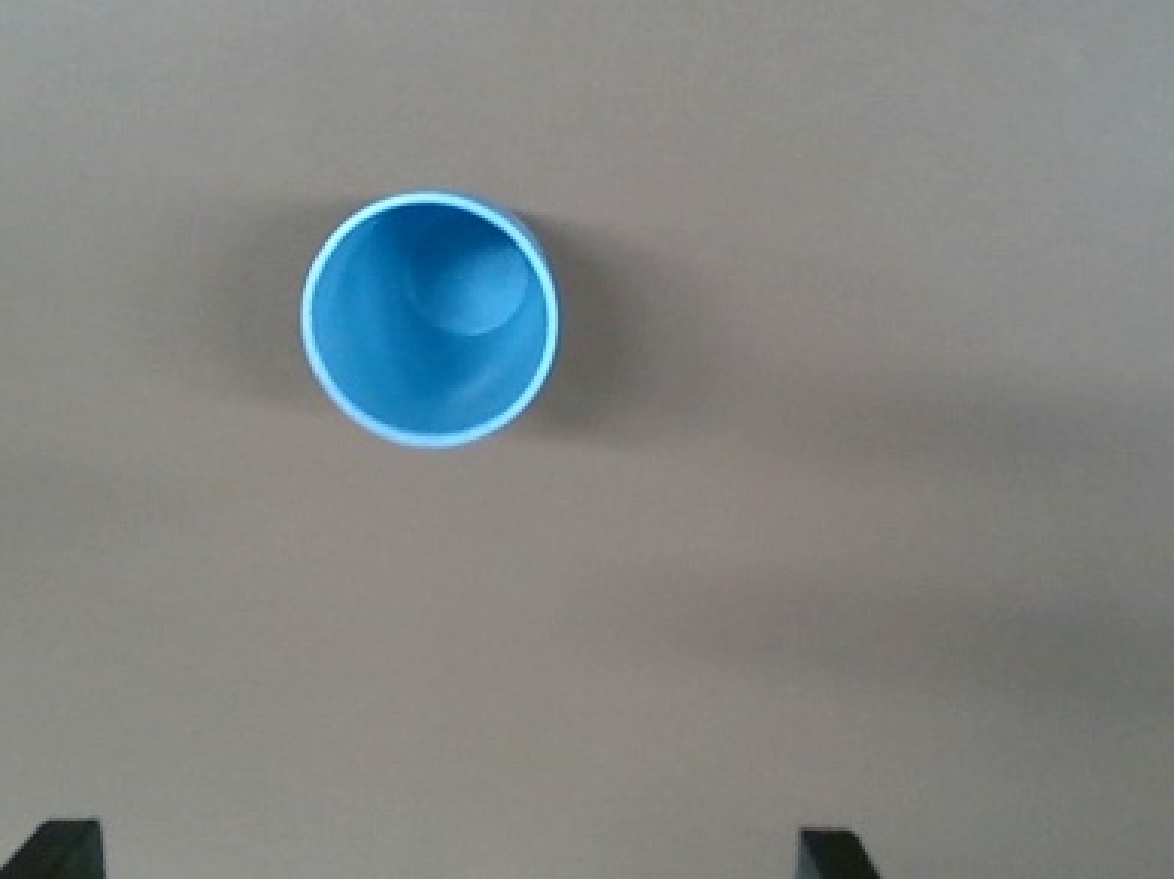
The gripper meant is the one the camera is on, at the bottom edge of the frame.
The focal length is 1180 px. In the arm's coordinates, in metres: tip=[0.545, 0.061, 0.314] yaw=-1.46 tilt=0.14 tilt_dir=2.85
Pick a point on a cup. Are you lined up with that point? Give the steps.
Cup: at (432, 289)
Where the gripper would land: (547, 385)
Gap right in the picture ≈ -0.044 m
Gap up in the picture ≈ 0.040 m
Picture right, in the arm's axes = (cos(yaw), sin(yaw)) = (cos(-1.46), sin(-1.46)) = (0.111, -0.994)
Picture up, in the arm's axes = (-sin(yaw), cos(yaw)) = (0.994, 0.111)
Move = gap right * picture right + gap up * picture up = -0.044 * (0.111, -0.994) + 0.040 * (0.994, 0.111) = (0.035, 0.048) m
Target = tip + move = (0.545, 0.061) + (0.035, 0.048) = (0.580, 0.109) m
Distance to move = sqrt(0.035^2 + 0.048^2) = 0.059 m
Lined up (within 0.02 m)? 0.059 >= 0.02, so no
